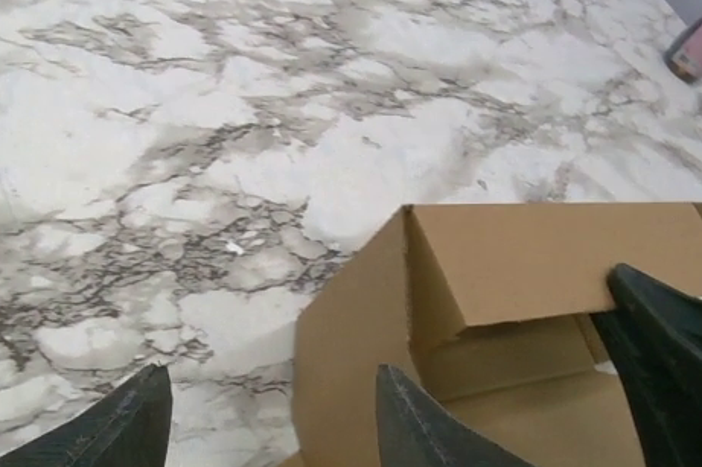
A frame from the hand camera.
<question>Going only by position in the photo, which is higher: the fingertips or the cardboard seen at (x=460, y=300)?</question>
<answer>The cardboard seen at (x=460, y=300) is higher in the photo.</answer>
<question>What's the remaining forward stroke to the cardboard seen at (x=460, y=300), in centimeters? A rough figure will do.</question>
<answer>About 6 centimeters, forward only.</answer>
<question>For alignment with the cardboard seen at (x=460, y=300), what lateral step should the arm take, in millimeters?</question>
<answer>About 59 millimeters right, I think.</answer>
